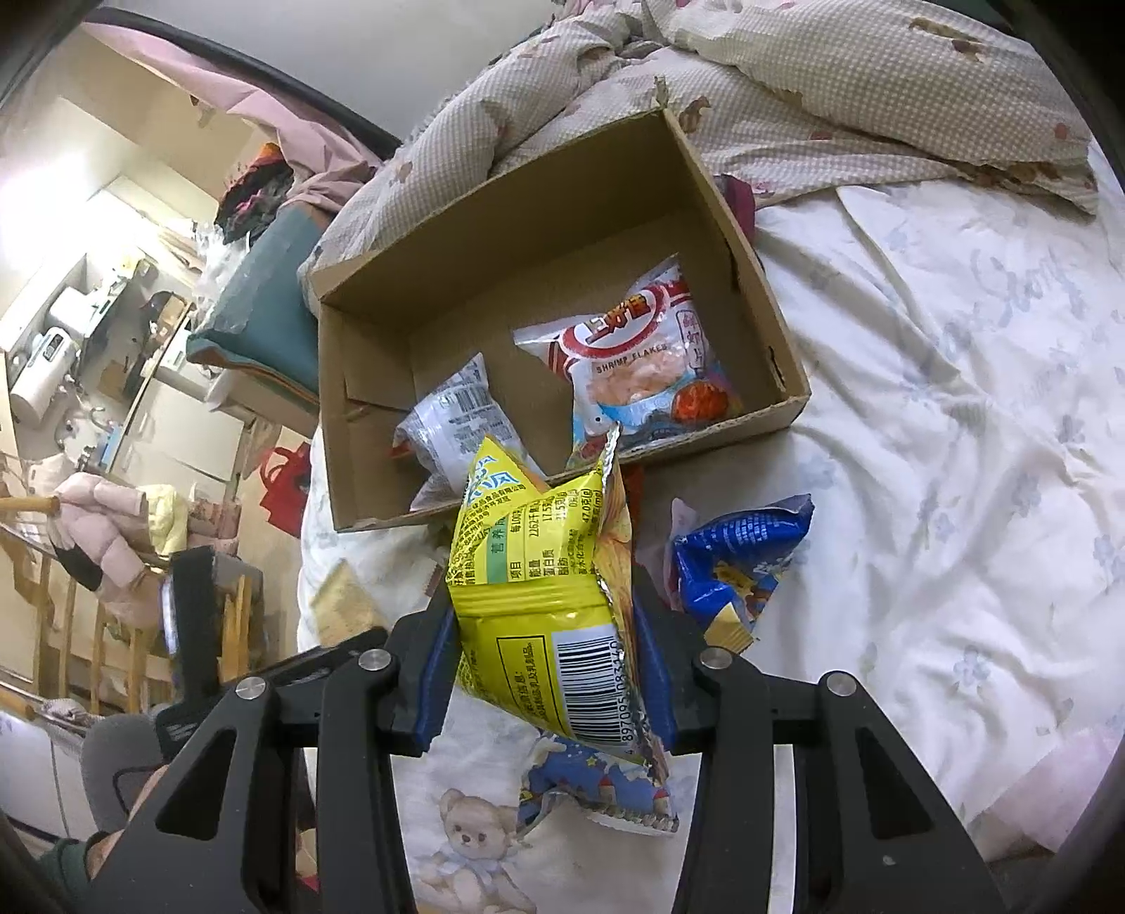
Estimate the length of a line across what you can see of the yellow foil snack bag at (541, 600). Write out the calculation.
True span: about 4.3 cm
Endpoints: (454, 608), (630, 593)
Span in pixels = sqrt((630 - 454)^2 + (608 - 593)^2) = 177 px
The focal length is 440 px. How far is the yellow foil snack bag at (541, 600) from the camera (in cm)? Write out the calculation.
Depth = focal length * true span / span in pixels = 440 * 4.3 / 177 = 10.7 cm
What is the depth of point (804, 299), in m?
0.234
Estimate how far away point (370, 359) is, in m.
0.327
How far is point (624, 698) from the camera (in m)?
0.090
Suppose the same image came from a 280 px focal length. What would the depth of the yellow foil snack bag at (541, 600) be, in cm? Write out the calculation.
Depth = focal length * true span / span in pixels = 280 * 4.3 / 177 = 6.8 cm
